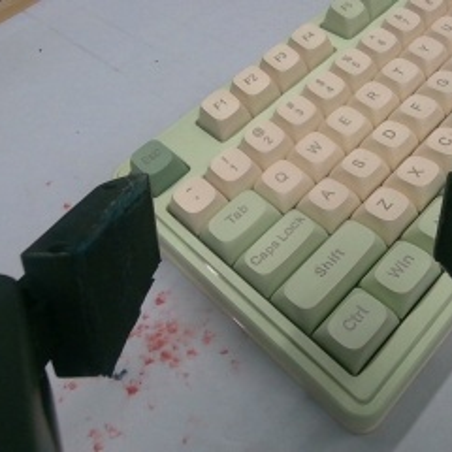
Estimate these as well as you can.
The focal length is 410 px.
How long do you think the pale green key at <330, 272> is in metres?
About 0.040 m.
how far away is the keyboard from the camera in this shot
(in metres)
About 0.178 m.
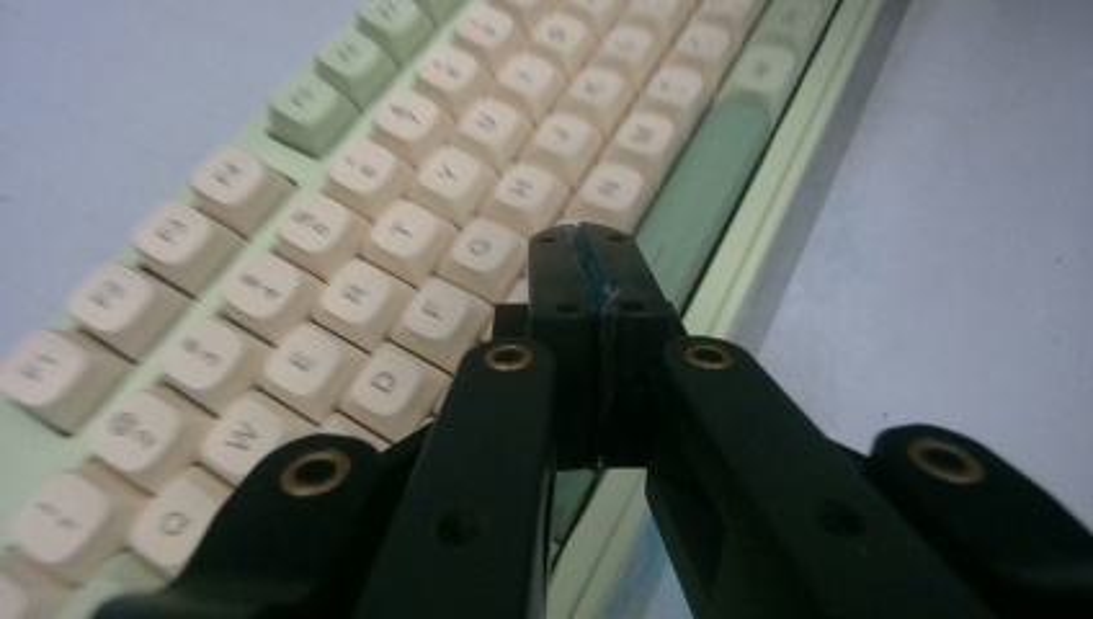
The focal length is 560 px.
how far away is the pale green key at <354, 68> from the camera in this shot
(in metres)
About 0.152 m.
